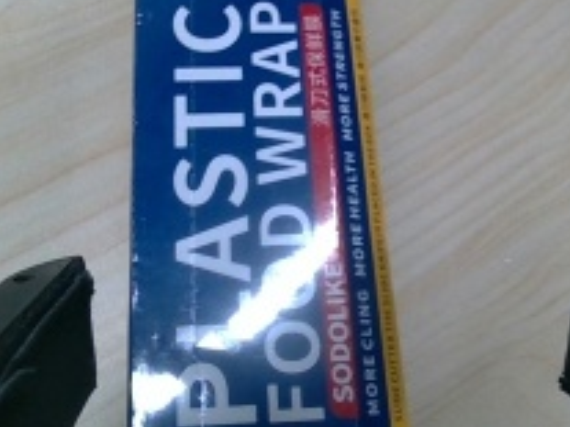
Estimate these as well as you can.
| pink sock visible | no |
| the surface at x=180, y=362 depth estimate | 0.101 metres |
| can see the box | yes |
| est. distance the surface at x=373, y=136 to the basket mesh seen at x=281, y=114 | not in frame |
